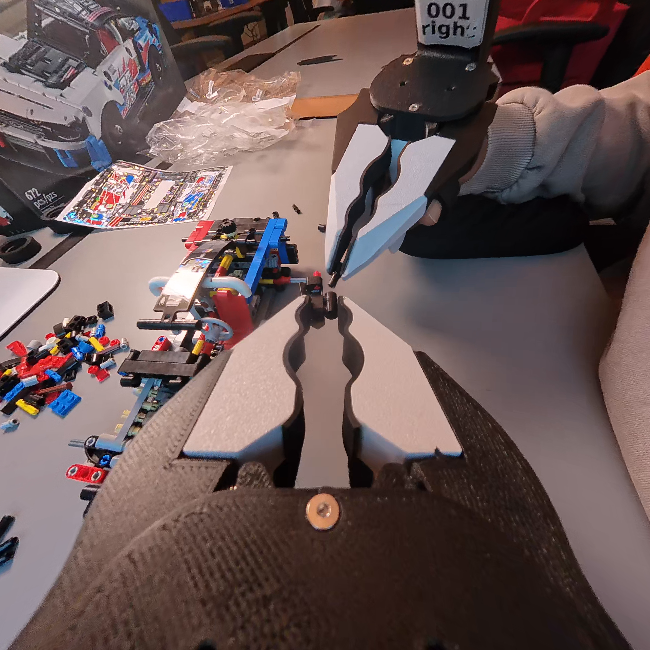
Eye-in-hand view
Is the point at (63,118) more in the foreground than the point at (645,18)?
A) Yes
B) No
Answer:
A)
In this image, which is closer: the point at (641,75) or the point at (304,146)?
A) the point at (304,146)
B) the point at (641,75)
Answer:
B)
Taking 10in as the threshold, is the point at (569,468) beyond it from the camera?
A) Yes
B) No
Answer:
B)
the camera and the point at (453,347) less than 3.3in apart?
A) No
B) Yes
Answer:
A)
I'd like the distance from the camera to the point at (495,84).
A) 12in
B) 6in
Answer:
B)
